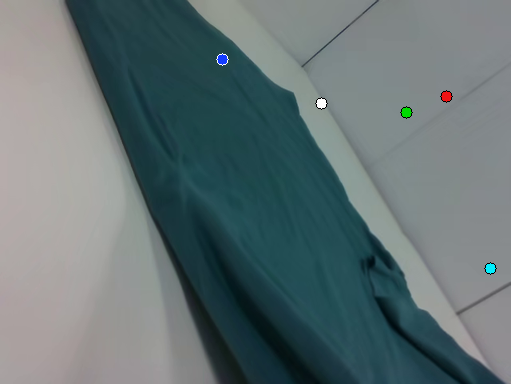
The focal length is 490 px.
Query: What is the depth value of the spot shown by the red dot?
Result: ~1086 millimeters
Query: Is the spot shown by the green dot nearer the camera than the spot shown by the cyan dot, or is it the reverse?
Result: the spot shown by the cyan dot
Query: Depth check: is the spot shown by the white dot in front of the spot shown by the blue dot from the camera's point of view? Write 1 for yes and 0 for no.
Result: 0
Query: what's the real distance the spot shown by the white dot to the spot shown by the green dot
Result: ~212 millimeters
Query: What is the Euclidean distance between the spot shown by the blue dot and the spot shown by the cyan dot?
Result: ~635 millimeters
